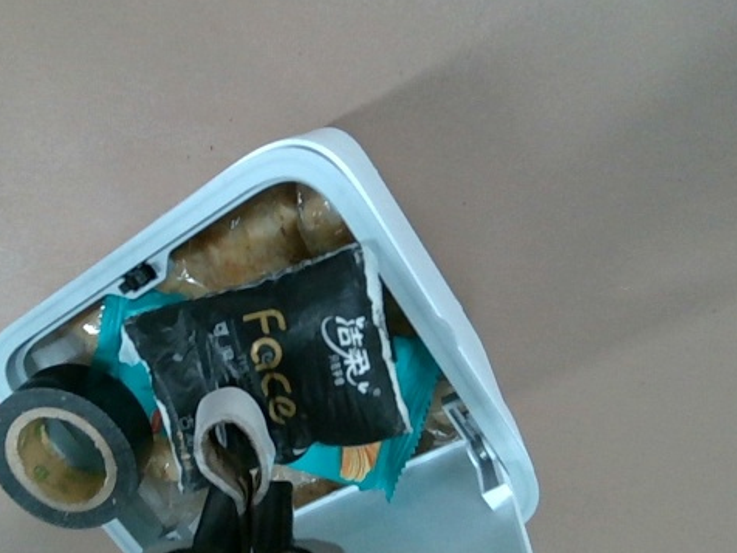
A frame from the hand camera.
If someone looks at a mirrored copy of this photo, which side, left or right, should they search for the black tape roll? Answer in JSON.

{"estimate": "right"}

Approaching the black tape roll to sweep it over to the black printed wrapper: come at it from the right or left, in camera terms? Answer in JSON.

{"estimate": "left"}

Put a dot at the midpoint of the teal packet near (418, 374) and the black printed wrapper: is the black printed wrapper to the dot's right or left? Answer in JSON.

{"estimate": "left"}

